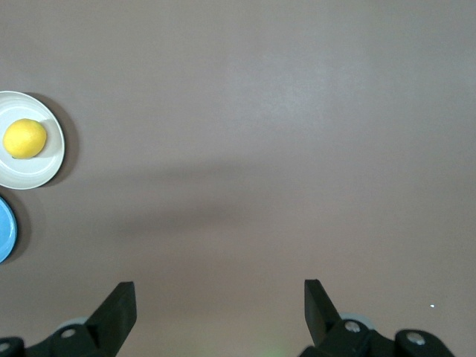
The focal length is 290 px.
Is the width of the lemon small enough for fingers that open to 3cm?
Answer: no
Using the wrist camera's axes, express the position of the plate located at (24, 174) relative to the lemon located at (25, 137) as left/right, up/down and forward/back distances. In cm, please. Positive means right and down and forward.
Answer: (-5.1, 7.1, 6.4)
